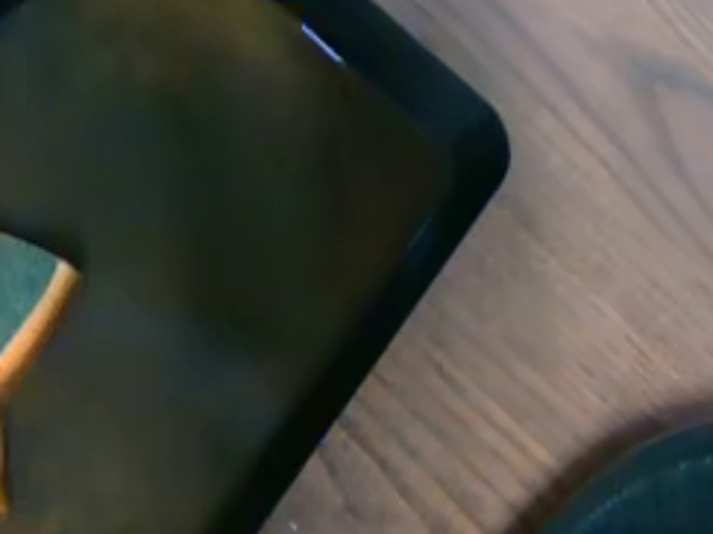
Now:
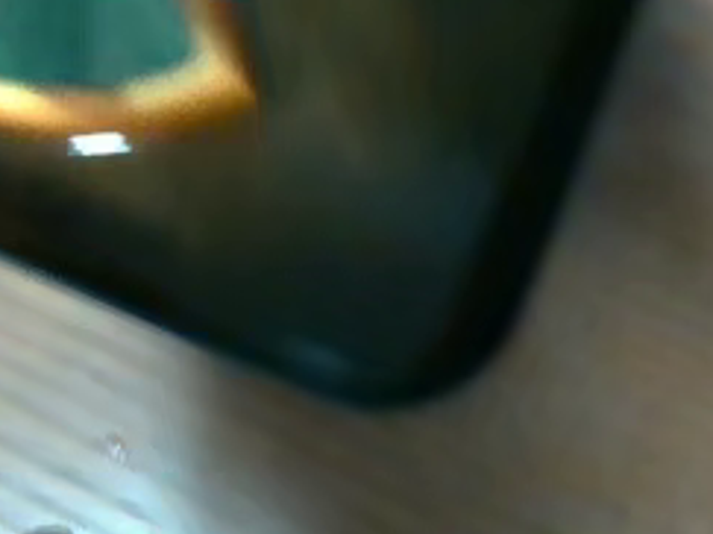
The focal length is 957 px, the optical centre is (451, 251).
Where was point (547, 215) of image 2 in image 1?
out of view
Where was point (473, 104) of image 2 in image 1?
out of view
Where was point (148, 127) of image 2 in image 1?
out of view
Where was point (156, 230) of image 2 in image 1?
out of view
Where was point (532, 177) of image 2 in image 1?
out of view
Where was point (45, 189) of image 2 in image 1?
out of view
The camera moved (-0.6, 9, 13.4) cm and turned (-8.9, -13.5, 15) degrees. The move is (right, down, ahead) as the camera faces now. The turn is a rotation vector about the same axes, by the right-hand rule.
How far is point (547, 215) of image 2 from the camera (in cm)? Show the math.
Same point in image 1: out of view, so can't triangulate
Depth ≈ 20.5 cm
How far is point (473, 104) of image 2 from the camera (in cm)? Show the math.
Same point in image 1: out of view, so can't triangulate
Depth ≈ 20.5 cm
